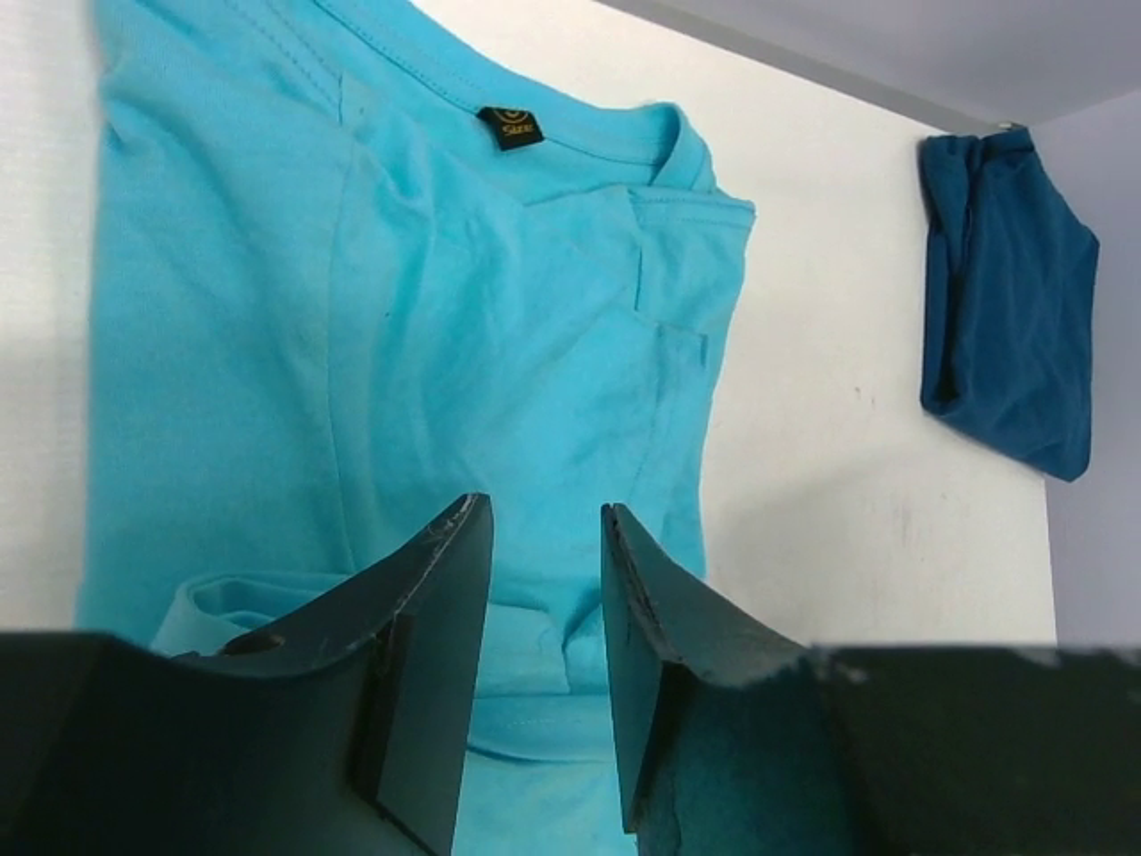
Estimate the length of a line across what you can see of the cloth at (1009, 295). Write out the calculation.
Actual size ≈ 21.6 cm
Endpoints: (1009, 132), (1009, 455)
Size in pixels = 455 − 132 = 323 px
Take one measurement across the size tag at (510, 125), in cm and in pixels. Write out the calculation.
Actual size ≈ 1.5 cm
Endpoints: (501, 107), (521, 147)
Size in pixels = √((521 − 501)² + (147 − 107)²) = 45 px
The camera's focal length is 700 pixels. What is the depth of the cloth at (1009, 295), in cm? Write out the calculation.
Distance from the camera = focal length × actual size / size in pixels = 700 × 21.6 / 323 = 46.8 cm
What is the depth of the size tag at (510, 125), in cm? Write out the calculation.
Distance from the camera = focal length × actual size / size in pixels = 700 × 1.5 / 45 = 23.3 cm
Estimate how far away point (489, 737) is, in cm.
21.3
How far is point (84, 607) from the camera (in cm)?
16.6
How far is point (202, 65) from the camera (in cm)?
18.1
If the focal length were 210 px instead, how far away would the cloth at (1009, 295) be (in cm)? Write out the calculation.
Distance from the camera = focal length × actual size / size in pixels = 210 × 21.6 / 323 = 14.0 cm
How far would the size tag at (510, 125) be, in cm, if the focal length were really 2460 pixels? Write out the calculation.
Distance from the camera = focal length × actual size / size in pixels = 2460 × 1.5 / 45 = 82.0 cm
